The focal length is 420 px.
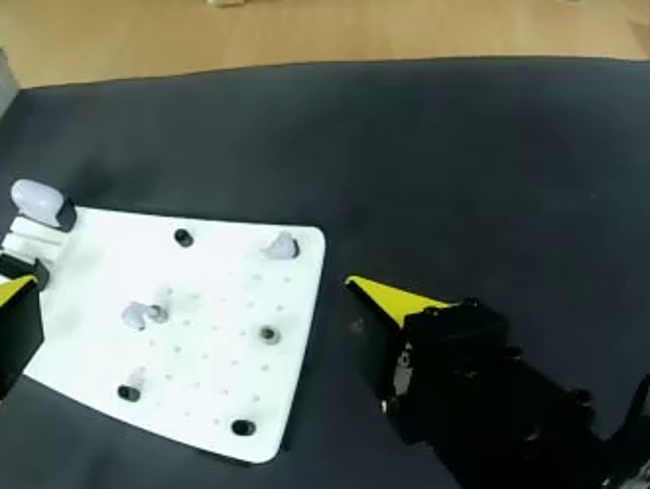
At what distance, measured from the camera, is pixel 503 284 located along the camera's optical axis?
0.26 m

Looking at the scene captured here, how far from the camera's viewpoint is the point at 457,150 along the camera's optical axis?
307mm

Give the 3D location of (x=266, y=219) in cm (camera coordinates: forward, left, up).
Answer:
(30.6, 4.3, 1.8)

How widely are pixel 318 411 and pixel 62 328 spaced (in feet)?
0.65

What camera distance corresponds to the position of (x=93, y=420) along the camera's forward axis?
245 mm

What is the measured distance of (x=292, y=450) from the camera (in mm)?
231

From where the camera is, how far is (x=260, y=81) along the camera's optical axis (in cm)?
37.6

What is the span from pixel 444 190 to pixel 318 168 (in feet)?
0.32

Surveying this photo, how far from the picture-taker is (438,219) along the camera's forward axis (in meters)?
0.28

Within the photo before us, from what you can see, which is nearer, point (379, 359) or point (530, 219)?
point (379, 359)

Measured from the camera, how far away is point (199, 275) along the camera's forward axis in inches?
11.19

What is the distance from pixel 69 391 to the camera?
250 millimetres

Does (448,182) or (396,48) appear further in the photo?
(396,48)

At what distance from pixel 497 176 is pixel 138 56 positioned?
1.89 meters

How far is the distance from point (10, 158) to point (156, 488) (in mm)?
409

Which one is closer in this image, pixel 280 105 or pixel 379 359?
pixel 379 359

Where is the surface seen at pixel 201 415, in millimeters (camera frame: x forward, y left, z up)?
(239, 68, -110)
